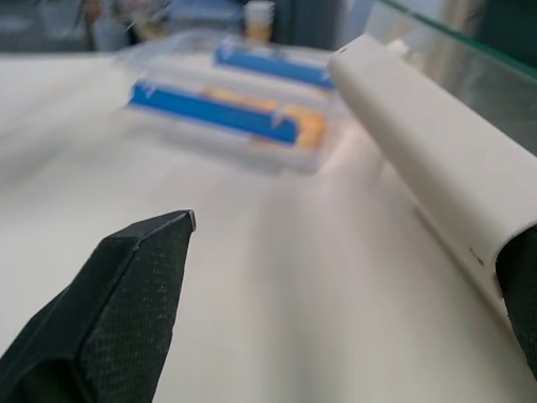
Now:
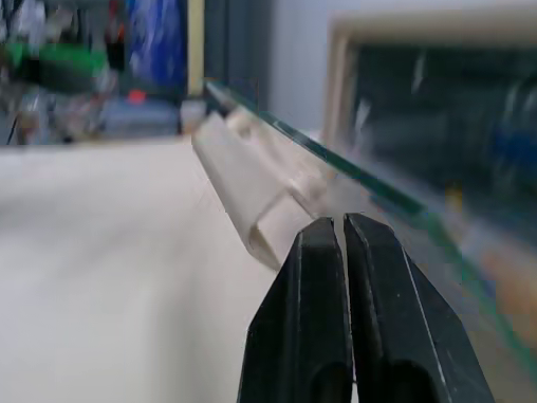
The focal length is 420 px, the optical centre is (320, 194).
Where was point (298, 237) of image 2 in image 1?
on the gripper
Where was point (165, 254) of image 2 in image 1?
[231, 196]
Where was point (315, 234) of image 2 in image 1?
on the gripper
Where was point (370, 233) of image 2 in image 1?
on the gripper
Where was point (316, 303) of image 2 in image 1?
on the gripper
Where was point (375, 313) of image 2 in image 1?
on the gripper
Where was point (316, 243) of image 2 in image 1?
on the gripper
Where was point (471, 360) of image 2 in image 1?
on the gripper
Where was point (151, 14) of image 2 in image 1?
out of view
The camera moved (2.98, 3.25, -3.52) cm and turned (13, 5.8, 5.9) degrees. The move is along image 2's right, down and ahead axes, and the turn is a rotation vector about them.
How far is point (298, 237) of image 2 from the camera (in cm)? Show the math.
In image 1: it moves with the camera, so can't triangulate
Depth by eye ≈ 8.0 cm
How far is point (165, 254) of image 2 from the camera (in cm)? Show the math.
In image 1: (231, 196)
Lens distortion: small
Corrected for the turn = (231, 196) rotated by (-13, -5.8, -5.9) degrees = (188, 307)
Shift in y = 307 − 254 = 53 px
Pixels from centre = 307 − 194 = 113 px
Depth = (focal length × move down − pixels from centre × move ahead) ÷ shift = (420 × 3.25 − 113 × (-3.52)) ÷ 53 = (1365 − (-397.76)) ÷ 53 = 1762.76 ÷ 53 = 33.3 cm
